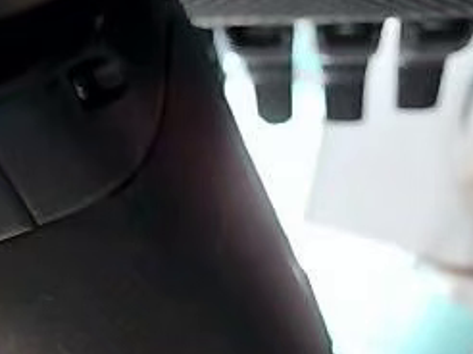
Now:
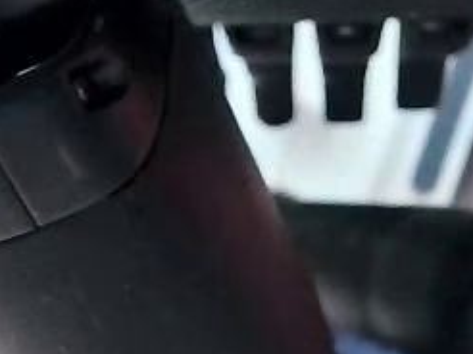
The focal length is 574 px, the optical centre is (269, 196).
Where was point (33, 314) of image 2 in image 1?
on the gripper
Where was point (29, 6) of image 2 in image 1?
on the gripper
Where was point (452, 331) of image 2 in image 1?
on the gripper
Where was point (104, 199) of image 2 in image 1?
on the gripper
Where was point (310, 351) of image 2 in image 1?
on the gripper
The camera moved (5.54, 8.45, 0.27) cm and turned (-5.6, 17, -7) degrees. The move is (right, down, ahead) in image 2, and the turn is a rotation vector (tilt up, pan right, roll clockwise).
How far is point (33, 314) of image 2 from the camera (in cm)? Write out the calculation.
Same point in image 1: it moves with the camera, so can't triangulate
Estimated depth ≈ 5.6 cm
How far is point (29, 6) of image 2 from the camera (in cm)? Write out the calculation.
Same point in image 1: it moves with the camera, so can't triangulate
Estimated depth ≈ 5.4 cm
